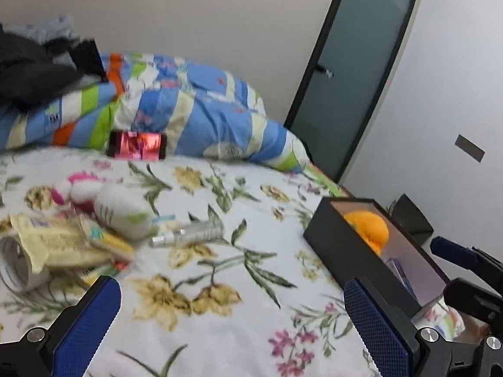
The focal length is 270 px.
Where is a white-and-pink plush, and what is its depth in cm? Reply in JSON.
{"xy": [118, 207], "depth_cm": 35.2}
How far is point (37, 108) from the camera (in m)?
0.51
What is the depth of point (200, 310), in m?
0.37
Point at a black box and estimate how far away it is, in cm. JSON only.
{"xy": [362, 268], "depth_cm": 45.6}
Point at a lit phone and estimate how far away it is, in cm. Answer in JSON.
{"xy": [136, 146], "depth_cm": 67.6}
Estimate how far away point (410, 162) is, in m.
1.78
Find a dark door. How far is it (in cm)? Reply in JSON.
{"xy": [349, 68], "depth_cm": 163.5}
